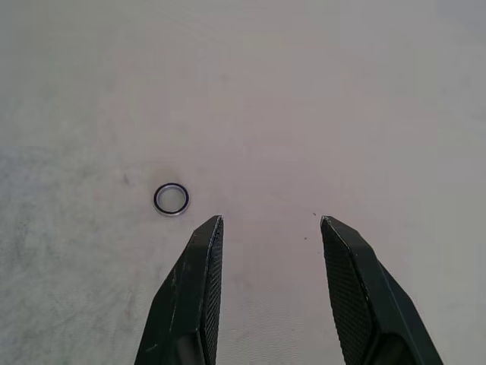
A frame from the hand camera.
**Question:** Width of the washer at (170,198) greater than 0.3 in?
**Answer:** yep

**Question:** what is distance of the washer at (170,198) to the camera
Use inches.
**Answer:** 6.5

